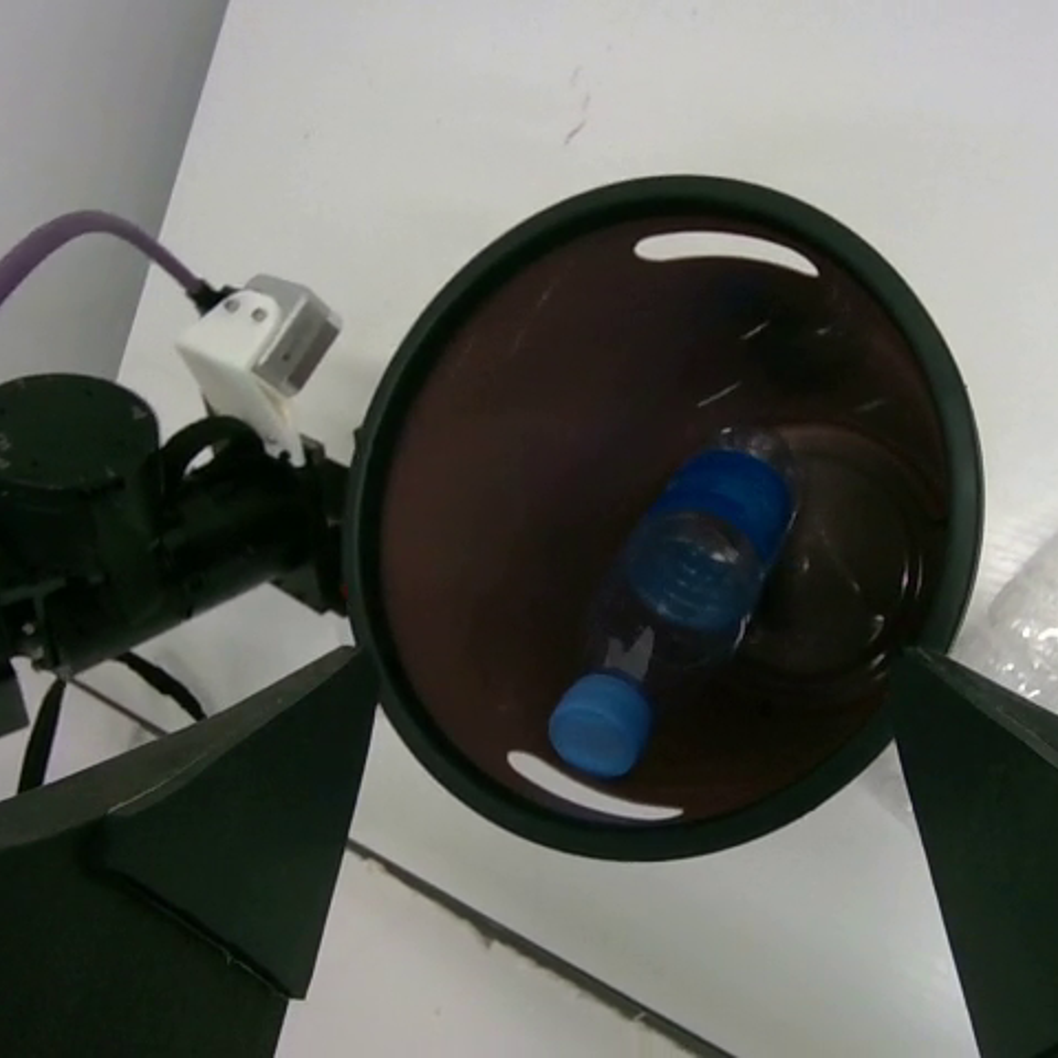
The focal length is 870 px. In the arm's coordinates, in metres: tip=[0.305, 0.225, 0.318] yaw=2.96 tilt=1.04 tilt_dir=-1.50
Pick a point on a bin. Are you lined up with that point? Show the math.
Bin: pixel (477, 441)
Going straight down, the gripper lands at: (884, 655)
Error right in the picture ≈ -0.113 m
Error up in the picture ≈ 0.078 m
Picture right, in the arm's axes = (cos(yaw), sin(yaw)) = (cos(2.96), sin(2.96)) = (-0.984, 0.181)
Picture up, in the arm's axes = (-sin(yaw), cos(yaw)) = (-0.181, -0.984)
Move = error right · picture right + error up · picture up = -0.113 · (-0.984, 0.181) + 0.078 · (-0.181, -0.984) = (0.097, -0.097) m
New position = tip + move = (0.305, 0.225) + (0.097, -0.097) = (0.402, 0.128) m
Distance to move = √(0.097² + (-0.097)²) = 0.137 m
Lined up (within 0.02 m)? 0.137 ≥ 0.02, so no
